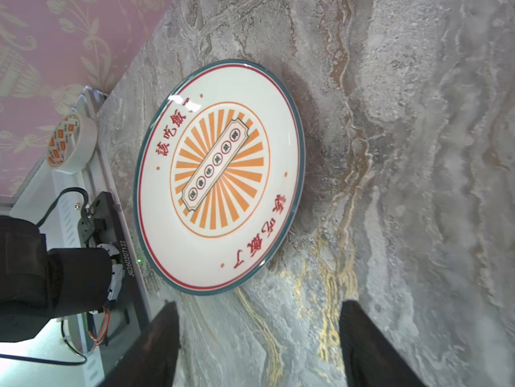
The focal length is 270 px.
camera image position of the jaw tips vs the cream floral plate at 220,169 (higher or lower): lower
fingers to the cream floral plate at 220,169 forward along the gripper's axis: 17 cm
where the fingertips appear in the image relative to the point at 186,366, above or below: above
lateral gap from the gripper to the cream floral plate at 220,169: 3 cm to the left
